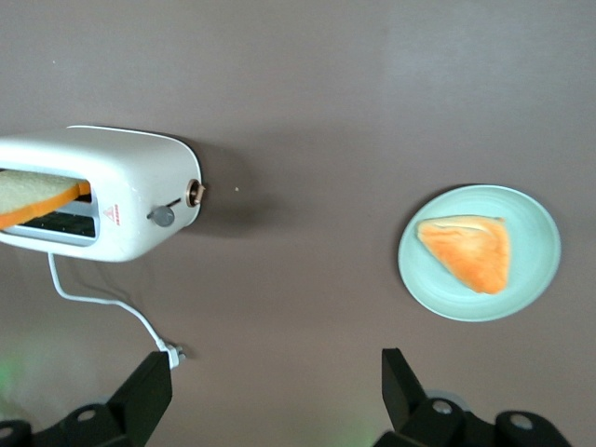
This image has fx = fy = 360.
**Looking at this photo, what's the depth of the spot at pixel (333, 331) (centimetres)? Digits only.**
57.8

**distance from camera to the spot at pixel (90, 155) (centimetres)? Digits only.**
37.4

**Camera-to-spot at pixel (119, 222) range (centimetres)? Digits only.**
38.6

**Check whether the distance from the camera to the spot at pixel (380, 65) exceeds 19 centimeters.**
Yes

